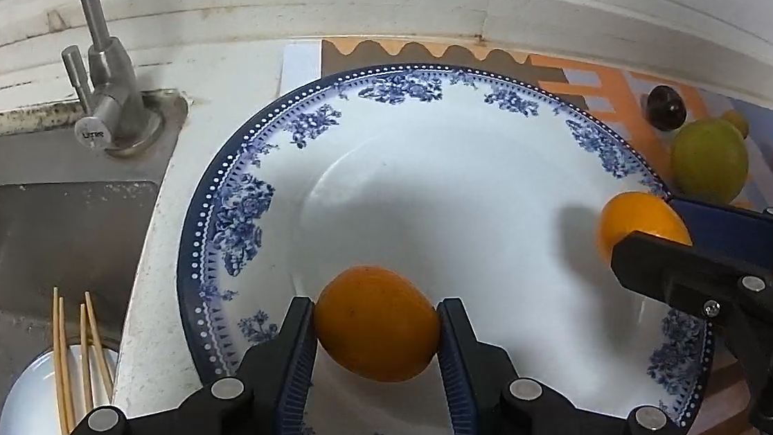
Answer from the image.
Prompt: If you counted objects on each side of the photo's vertical midline, which side's count, right or left, would include the tap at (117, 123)?
Response: left

Prompt: Moving the tap and the yellow fruit at (375, 323) only sideways so that one eclipses the other as seen from the camera, which gets eclipsed, the tap or the yellow fruit at (375, 323)?
Response: the tap

Prompt: With the photo rotated by two full turns, is the yellow fruit at (375, 323) to the left or right of the tap?
Response: right

